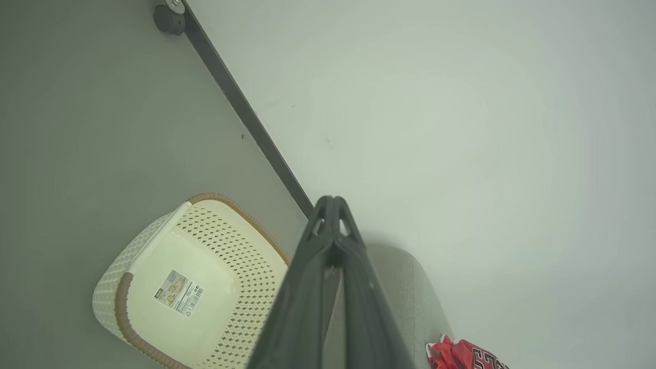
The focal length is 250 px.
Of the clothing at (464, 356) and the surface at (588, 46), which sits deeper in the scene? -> The clothing at (464, 356) is the more distant one.
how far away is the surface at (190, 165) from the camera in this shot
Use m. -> Maybe 0.532 metres.
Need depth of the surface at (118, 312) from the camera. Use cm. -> It's roughly 24.8 centimetres from the lens.
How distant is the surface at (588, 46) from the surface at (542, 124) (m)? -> Close to 0.157 metres.
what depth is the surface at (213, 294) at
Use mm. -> I'd estimate 516 millimetres.
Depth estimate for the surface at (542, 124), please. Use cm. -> It's 52.7 centimetres away.
